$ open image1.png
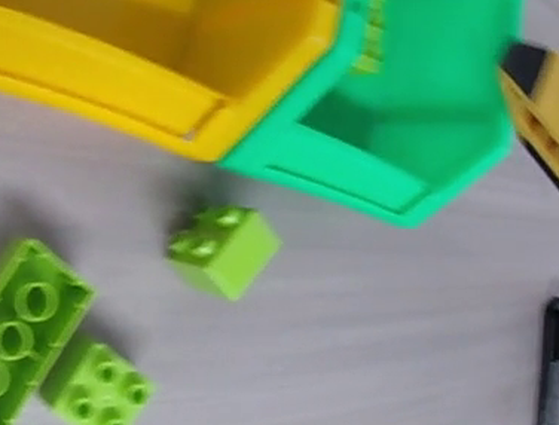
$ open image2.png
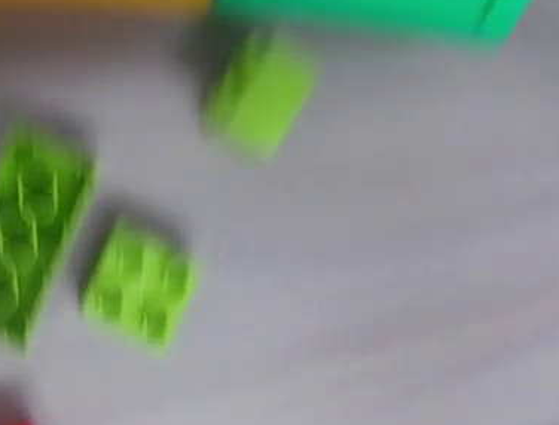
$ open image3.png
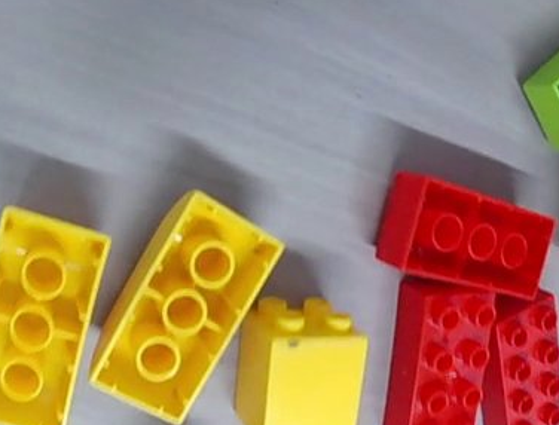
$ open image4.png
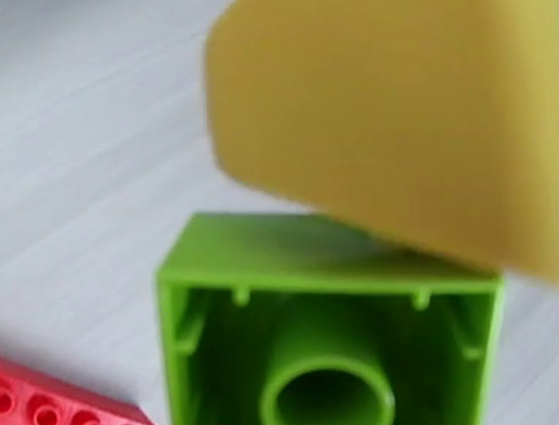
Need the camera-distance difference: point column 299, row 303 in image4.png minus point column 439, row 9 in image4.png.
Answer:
About 0.027 metres
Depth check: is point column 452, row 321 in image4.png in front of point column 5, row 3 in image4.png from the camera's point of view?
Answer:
Yes
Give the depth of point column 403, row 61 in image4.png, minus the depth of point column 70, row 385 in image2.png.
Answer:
-0.163 metres
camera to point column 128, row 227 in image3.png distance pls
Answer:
About 0.191 metres
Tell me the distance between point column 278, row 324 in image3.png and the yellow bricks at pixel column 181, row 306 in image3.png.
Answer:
About 0.029 metres
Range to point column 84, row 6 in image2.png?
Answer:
About 0.207 metres
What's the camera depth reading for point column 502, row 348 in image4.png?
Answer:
About 0.319 metres
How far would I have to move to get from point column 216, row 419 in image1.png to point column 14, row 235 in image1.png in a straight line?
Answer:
About 0.126 metres
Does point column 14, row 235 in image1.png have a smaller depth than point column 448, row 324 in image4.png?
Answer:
No
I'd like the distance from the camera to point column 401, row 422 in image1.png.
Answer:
About 0.366 metres
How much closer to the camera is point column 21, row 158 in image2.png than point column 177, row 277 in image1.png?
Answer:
0.076 metres
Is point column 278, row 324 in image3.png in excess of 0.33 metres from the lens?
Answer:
No
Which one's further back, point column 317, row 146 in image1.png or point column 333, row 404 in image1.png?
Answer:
Point column 333, row 404 in image1.png
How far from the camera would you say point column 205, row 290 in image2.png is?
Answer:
About 0.223 metres
